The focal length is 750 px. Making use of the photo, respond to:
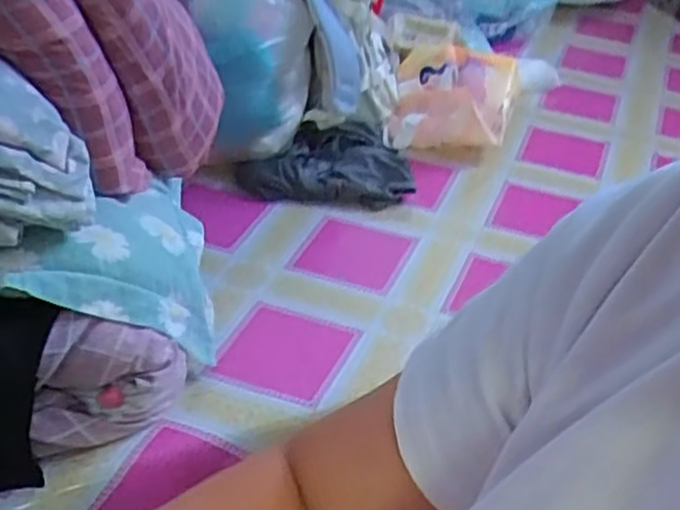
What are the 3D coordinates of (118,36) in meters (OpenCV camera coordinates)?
(-0.243, -0.239, 0.825)

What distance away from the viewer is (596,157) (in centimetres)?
151.2

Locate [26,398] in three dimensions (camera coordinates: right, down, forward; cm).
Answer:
(-32.7, 14.9, 77.0)

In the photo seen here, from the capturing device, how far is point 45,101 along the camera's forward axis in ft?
2.43

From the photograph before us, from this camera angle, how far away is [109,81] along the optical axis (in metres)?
0.83

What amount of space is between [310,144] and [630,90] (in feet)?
2.61

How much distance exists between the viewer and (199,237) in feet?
3.24

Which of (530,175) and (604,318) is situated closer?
(604,318)

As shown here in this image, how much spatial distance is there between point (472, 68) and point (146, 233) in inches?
33.39

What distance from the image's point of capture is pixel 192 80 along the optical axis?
3.186ft

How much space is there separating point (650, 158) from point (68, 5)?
3.904 feet

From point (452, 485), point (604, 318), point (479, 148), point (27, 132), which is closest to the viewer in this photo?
point (604, 318)

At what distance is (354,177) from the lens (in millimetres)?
1246

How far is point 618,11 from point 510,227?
1071mm

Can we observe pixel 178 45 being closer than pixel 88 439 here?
No

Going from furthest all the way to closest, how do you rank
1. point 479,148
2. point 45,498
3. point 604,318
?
point 479,148 > point 45,498 > point 604,318

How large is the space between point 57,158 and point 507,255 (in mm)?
731

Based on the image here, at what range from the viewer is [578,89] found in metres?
1.67

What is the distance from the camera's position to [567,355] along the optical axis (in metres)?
0.24

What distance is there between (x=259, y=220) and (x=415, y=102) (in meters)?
0.44

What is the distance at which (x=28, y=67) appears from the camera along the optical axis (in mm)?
760

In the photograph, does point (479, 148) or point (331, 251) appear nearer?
point (331, 251)

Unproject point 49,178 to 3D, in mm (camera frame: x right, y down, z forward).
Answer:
(-288, -76, 738)
